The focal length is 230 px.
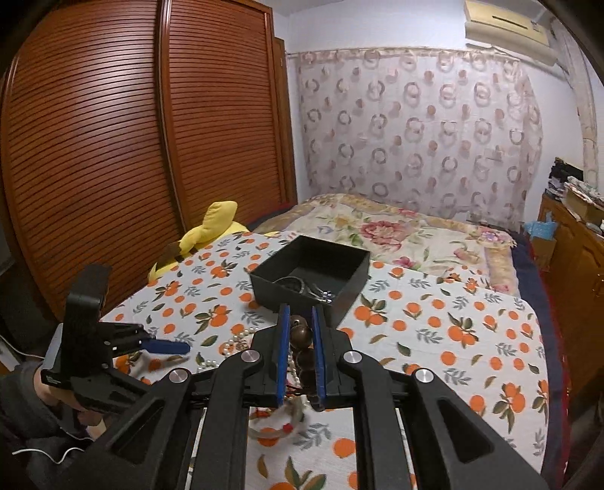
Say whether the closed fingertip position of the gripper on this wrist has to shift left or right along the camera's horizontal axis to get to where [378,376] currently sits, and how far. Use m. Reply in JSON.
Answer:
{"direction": "right", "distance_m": 0.025}

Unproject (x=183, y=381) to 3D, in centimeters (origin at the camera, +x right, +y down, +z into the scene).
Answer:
(-3.9, 4.3, 6.3)

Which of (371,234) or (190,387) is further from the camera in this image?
(371,234)

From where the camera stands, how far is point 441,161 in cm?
159.7

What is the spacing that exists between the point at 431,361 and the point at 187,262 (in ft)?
1.58

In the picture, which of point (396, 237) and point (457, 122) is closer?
point (396, 237)

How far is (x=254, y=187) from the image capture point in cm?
122.5

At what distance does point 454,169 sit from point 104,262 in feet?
7.76

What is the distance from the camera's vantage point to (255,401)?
0.214 feet

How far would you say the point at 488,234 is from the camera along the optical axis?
1011 millimetres

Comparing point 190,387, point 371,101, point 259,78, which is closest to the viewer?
point 190,387

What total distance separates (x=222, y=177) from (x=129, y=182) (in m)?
0.45

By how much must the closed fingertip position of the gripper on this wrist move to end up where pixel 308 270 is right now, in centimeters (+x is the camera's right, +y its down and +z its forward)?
(1.3, -0.8, 27.4)

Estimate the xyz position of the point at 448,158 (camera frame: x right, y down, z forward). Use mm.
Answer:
(1245, -814, 1550)

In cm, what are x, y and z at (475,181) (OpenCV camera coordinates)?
(148.6, -62.3, 148.7)

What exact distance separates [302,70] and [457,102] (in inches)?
58.73

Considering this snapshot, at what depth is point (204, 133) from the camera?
2.820ft

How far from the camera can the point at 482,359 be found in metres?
0.20

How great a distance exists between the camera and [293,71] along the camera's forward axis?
183.4 centimetres

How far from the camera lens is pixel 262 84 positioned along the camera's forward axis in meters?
1.04

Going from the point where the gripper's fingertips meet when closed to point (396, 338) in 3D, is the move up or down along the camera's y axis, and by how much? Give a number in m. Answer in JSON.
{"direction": "down", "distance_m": 0.069}

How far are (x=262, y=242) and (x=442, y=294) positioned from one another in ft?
1.24

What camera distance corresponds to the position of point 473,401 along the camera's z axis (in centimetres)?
16.0

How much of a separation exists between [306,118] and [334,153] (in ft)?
1.53

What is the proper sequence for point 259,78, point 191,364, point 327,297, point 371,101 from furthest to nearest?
1. point 371,101
2. point 259,78
3. point 327,297
4. point 191,364

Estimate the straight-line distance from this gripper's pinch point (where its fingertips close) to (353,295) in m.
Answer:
0.20

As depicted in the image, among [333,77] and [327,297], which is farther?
[333,77]
